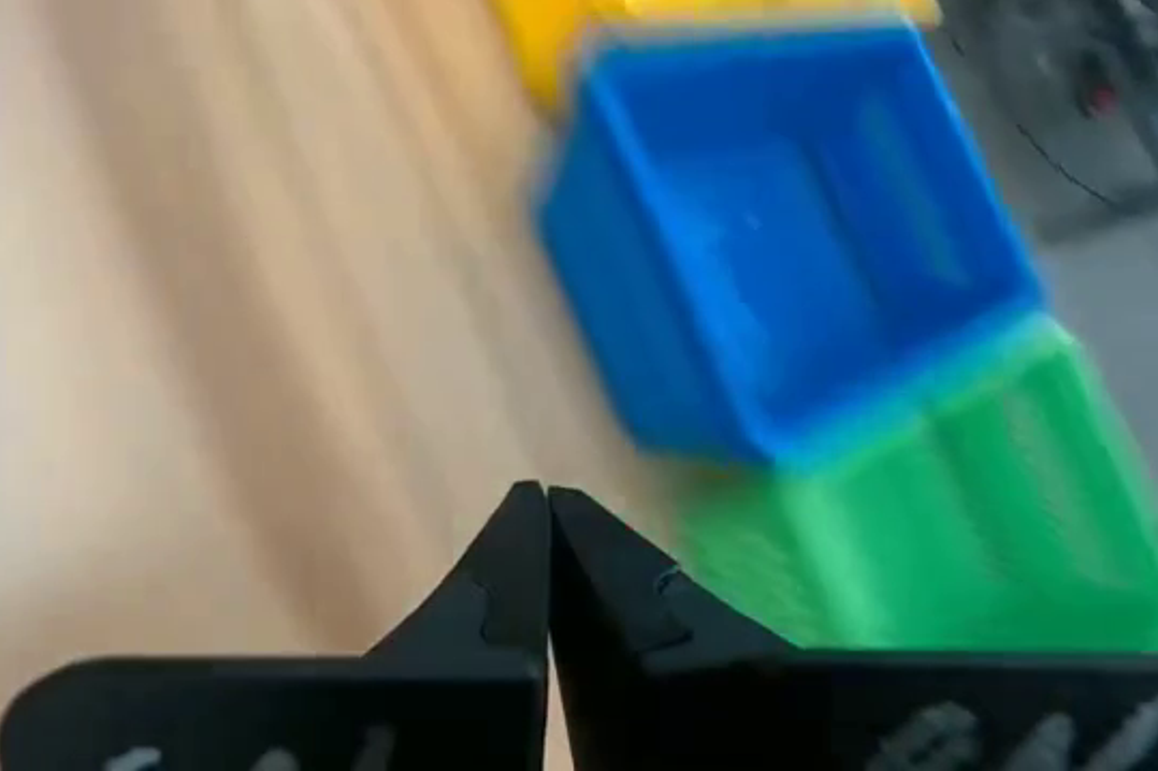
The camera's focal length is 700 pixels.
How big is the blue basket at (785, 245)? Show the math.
Actual size ≈ 11.7 cm
Edges: (678, 40), (869, 427)
Apparent size = √((869 − 678)² + (427 − 40)²) = 432 px
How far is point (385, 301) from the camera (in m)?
0.20
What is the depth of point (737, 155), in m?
0.27
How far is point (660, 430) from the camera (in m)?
0.20
